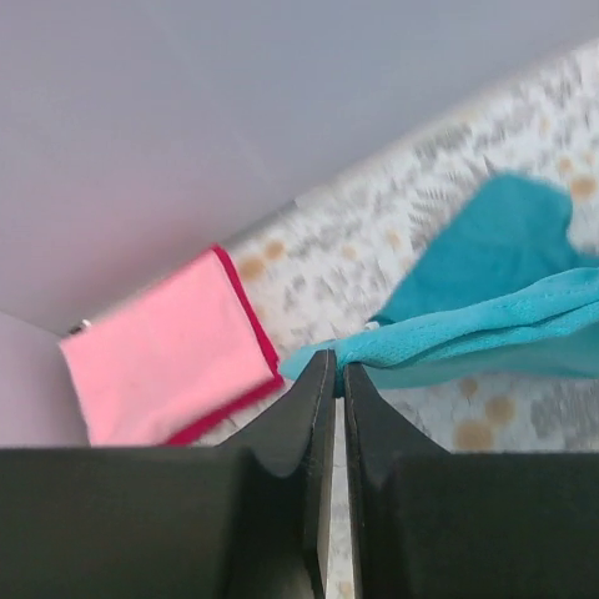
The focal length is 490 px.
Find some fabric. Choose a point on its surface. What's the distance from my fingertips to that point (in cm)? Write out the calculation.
Where the fingertips would meet: pixel (336, 363), depth ≈ 14.9 cm
Fabric: pixel (185, 355), depth ≈ 57.9 cm
Forward = object depth - fingertip depth = 57.9 - 14.9 = 43.0 cm
Right of the fingertips ≈ -18.3 cm
Down from the fingertips ≈ 4.3 cm
Straight-line distance = √(forward² + right² + down²) = √(43.0² + (-18.3)² + 4.3²) = 46.9 cm
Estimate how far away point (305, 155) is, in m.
0.632
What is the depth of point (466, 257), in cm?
56.1
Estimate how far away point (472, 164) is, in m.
0.624
